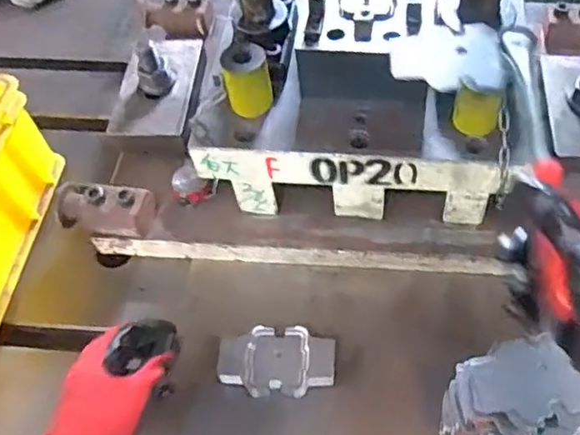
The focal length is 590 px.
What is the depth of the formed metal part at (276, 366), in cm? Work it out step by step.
Edges: (216, 362), (335, 364)
True size ≈ 10.6 cm
Size in pixels = sqrt((335 - 216)^2 + (364 - 362)^2) = 119 px
Distance = focal length * true size / size in pixels = 590 * 10.6 / 119 = 52.6 cm
